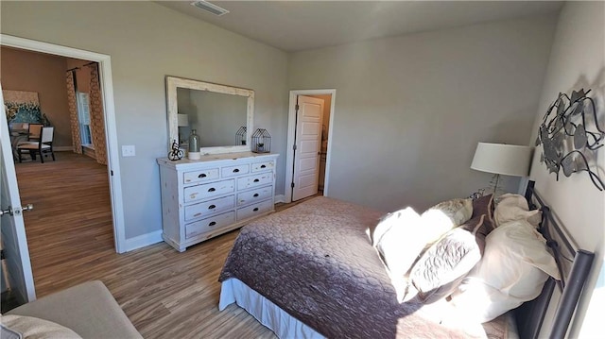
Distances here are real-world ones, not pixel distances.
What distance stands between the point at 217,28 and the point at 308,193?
10.6 feet

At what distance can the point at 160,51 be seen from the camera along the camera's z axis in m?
2.79

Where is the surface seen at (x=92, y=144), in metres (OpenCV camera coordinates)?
(-6.07, -0.74, 7.40)

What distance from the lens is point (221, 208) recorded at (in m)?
3.21

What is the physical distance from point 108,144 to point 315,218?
2.21 meters

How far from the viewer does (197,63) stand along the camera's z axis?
313 cm

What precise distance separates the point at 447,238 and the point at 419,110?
2351 mm

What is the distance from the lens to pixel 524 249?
1.11m

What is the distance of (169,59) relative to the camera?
2881mm

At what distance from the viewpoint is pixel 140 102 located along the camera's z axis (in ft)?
8.94

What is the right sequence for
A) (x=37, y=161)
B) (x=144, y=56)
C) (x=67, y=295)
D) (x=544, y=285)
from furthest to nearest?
(x=37, y=161)
(x=144, y=56)
(x=67, y=295)
(x=544, y=285)

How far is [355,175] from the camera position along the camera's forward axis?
3846 mm

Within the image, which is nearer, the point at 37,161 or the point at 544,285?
the point at 544,285

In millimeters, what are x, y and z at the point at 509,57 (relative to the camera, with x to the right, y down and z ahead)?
(2125, -1152, 2627)

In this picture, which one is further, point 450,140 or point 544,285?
point 450,140

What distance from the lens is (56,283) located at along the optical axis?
7.50 feet

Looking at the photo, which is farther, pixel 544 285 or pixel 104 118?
pixel 104 118

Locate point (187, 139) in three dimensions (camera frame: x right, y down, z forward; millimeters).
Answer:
(-1424, -375, 3180)

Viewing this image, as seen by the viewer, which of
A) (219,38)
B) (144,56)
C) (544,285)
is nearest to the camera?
(544,285)

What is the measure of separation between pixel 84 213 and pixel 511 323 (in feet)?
16.1

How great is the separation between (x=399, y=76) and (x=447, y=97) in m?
0.65

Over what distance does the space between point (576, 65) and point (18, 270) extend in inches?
150

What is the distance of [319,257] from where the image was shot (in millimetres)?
1616
